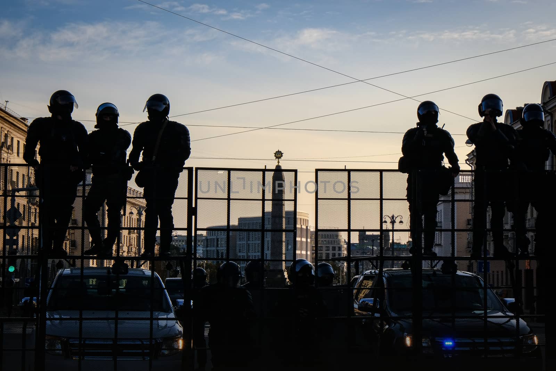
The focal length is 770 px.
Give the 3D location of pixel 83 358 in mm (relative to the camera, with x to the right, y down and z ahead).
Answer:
(-2419, 2149, 9625)

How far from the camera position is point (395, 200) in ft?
35.3

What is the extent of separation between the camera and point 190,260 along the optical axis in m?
9.98

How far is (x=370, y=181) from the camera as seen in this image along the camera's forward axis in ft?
35.1

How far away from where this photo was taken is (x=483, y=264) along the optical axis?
35.6 feet

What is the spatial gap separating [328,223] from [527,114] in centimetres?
379

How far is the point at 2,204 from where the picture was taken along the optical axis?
33.4 feet

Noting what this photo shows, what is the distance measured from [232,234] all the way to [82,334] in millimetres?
2303

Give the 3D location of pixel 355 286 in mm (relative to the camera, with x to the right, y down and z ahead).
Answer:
(1177, 1534, 11797)

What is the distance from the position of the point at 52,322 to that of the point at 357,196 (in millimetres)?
4340

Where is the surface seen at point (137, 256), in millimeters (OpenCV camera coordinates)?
(-1860, 931, 10227)

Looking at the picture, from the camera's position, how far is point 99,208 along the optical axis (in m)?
10.3

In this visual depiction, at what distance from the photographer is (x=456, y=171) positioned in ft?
34.8

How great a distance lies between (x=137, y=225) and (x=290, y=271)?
2138 millimetres

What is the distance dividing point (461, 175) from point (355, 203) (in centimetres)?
173

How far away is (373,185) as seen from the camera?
1069 cm

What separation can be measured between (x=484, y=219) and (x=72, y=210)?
5651 mm

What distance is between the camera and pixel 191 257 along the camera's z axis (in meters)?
10.0
